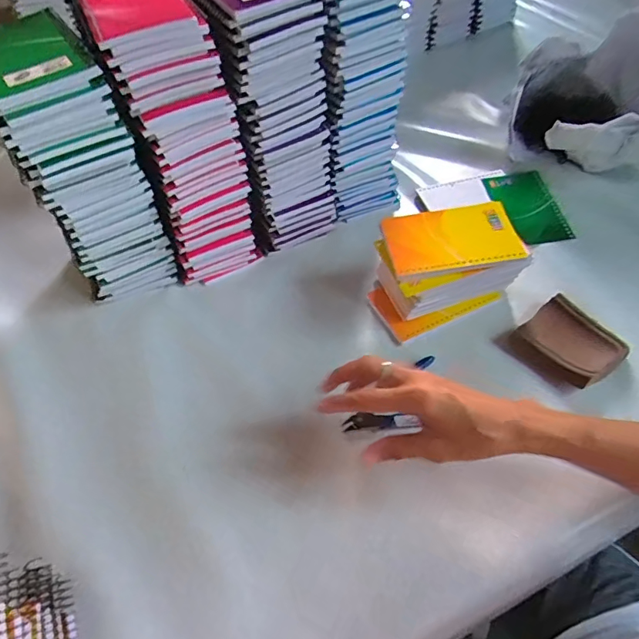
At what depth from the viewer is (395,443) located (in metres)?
0.375

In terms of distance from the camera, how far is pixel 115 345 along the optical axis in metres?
0.535

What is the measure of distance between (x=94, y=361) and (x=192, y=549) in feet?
0.763

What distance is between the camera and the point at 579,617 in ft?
1.559

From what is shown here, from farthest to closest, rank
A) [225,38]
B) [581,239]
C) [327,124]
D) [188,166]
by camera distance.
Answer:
[581,239] > [327,124] > [188,166] > [225,38]

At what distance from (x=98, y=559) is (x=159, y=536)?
5.2 centimetres

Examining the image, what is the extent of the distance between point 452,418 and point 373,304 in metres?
0.230

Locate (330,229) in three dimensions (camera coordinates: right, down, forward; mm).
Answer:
(14, -119, 631)

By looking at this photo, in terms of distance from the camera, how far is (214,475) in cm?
44.4

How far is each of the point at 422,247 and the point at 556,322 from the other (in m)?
0.166

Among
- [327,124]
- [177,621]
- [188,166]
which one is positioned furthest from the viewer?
[327,124]

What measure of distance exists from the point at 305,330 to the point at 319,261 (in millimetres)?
120

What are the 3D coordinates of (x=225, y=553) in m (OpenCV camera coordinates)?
(-0.079, 0.196, 0.402)

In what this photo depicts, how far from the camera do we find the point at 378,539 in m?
0.401

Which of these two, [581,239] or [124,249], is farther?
[581,239]

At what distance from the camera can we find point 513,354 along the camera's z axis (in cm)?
50.8

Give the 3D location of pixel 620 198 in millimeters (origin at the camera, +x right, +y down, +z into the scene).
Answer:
(405, -163, 646)

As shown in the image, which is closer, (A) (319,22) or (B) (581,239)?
(A) (319,22)

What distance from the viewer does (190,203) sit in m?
0.502

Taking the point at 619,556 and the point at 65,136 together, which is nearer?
the point at 65,136

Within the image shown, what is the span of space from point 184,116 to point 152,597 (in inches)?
16.23

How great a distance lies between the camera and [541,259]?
1.927 ft

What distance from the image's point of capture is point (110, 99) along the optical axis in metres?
0.393
